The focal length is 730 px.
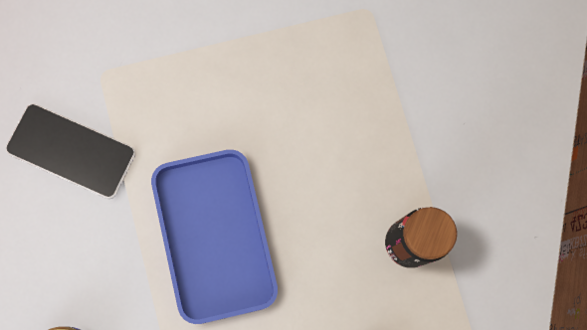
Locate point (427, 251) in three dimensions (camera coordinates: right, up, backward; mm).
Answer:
(154, -100, -839)

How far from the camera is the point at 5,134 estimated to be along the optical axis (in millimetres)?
945

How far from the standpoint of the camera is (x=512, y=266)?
959 millimetres

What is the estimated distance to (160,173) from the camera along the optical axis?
3.087 feet

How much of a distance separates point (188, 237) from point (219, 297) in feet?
0.287

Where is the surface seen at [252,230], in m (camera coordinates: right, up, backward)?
(-0.054, -0.085, -0.938)

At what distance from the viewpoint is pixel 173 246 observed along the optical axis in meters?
0.925

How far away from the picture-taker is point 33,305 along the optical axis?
2.950 ft

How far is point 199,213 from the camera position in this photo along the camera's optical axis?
0.937 m

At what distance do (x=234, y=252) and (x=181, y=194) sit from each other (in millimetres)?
103

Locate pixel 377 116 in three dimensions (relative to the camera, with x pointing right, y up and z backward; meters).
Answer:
(0.113, 0.065, -0.988)

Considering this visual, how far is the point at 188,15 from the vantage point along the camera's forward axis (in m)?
1.001

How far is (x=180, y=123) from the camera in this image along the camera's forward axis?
3.166 ft

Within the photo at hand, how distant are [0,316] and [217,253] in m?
0.284

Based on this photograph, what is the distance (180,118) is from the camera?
967 mm

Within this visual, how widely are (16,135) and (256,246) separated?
0.345 meters
